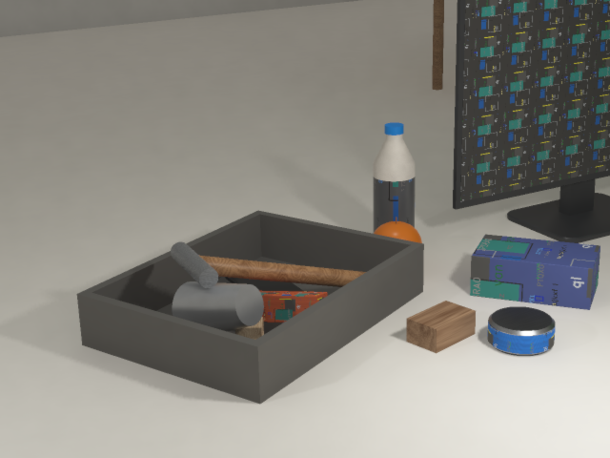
nearest to cam (the bottle at pixel (394, 179)|the can at pixel (521, 331)) = can
sensor-to-block at pixel (440, 326) distance (feet) = 4.5
the box at pixel (536, 271) camera depth (feet) = 4.9
the spot at (426, 103) distance from lens (feet) = 8.9
distance the block at pixel (440, 326) to the box at pixel (536, 271) (feet) = 0.7
camera-nearest of the spot at (104, 322) and the spot at (227, 281) = spot at (104, 322)
Euclidean the spot at (426, 103)–the bottle at pixel (394, 179) (feet) = 3.5
